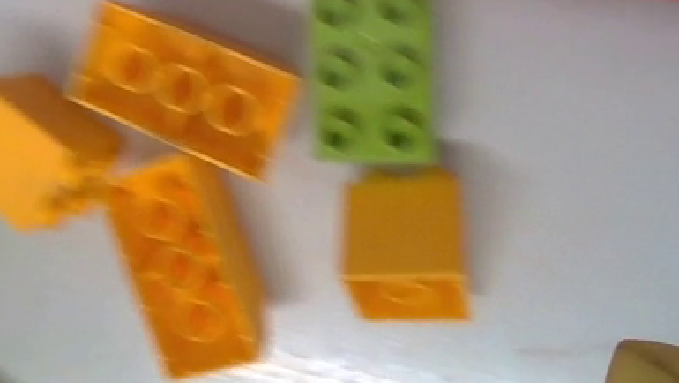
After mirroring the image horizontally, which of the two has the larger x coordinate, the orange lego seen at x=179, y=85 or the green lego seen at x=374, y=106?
The orange lego.
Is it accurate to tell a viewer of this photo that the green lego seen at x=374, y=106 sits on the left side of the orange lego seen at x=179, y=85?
No.
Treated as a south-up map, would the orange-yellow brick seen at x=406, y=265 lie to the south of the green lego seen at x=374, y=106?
No.
